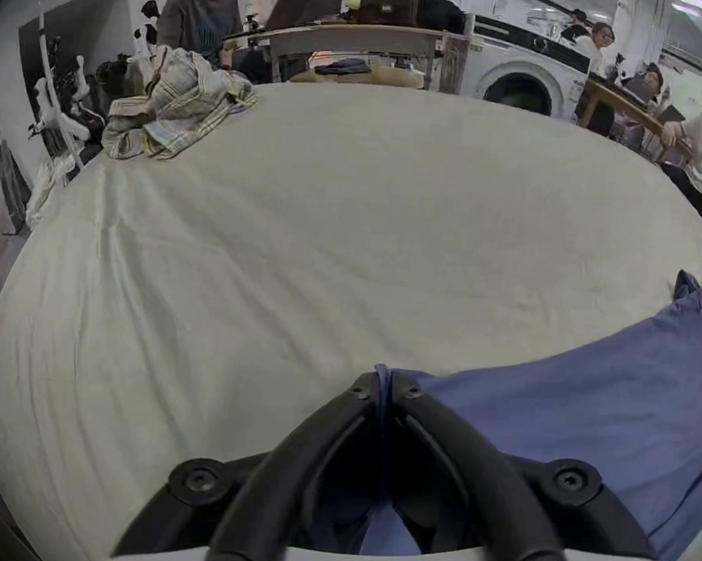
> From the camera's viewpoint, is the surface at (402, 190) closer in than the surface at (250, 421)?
No.
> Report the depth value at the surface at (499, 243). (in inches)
8.3 inches.
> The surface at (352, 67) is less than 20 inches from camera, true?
No.
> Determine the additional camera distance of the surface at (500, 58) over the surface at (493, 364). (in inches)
19.0 inches.
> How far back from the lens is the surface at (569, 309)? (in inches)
6.6 inches.
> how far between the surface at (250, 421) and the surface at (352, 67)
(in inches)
65.8 inches.
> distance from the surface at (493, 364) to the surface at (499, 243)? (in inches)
4.6 inches.
